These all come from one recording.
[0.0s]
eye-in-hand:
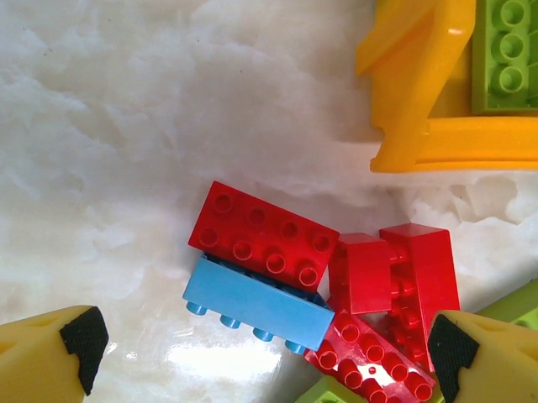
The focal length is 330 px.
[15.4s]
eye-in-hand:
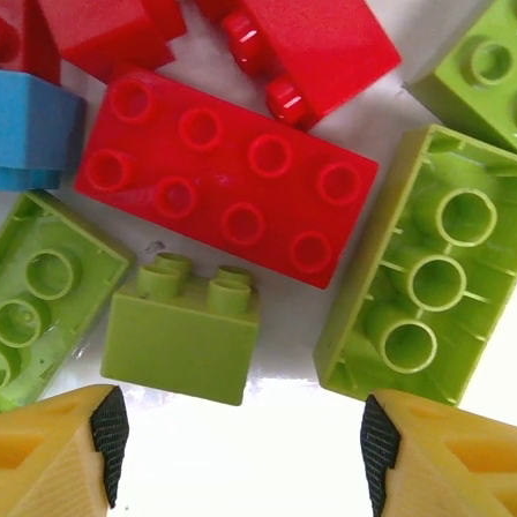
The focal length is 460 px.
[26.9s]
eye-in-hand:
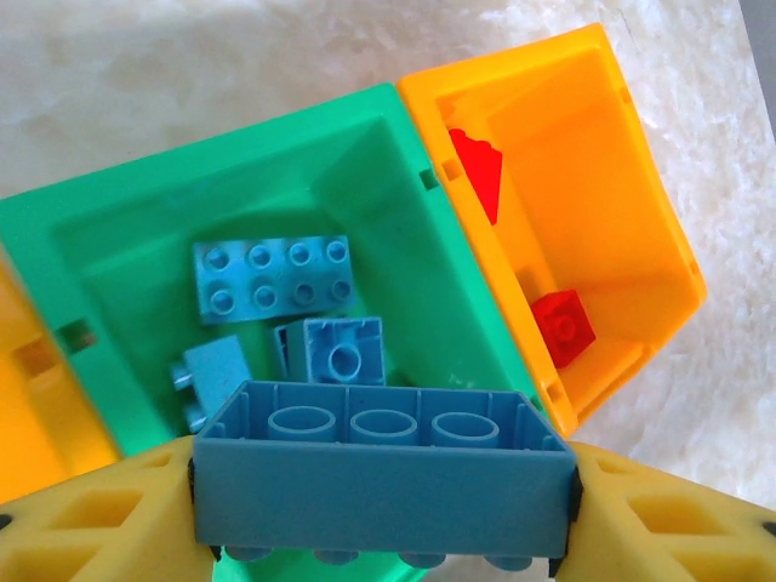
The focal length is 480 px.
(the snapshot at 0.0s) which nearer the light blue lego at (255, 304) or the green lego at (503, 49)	The light blue lego
